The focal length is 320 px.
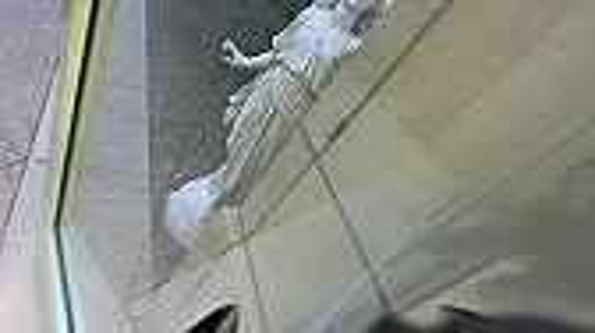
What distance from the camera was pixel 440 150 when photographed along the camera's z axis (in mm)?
214

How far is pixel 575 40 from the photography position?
16.3 cm

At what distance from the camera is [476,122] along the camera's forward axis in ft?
0.662

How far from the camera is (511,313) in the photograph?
187 mm

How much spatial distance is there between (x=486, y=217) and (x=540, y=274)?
1.52 inches

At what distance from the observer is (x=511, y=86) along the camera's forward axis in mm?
189

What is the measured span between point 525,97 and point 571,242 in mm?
83

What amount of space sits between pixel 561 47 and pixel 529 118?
0.127 feet

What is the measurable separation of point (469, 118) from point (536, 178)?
0.052 metres

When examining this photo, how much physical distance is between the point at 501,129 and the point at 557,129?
0.028 meters

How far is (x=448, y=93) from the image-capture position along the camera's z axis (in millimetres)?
213

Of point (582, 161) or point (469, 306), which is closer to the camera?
point (582, 161)

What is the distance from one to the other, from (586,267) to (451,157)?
88mm

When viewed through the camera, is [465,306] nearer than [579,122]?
No

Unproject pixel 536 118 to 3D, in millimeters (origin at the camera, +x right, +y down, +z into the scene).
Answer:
(135, -27, 179)

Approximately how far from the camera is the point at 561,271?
17.0 cm

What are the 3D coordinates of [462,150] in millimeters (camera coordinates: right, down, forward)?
(106, -10, 205)

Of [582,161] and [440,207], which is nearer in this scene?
[582,161]

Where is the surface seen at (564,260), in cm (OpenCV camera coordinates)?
(14.2, 5.0, 16.9)

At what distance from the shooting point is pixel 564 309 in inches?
6.73

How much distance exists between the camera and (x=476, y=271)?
0.201m
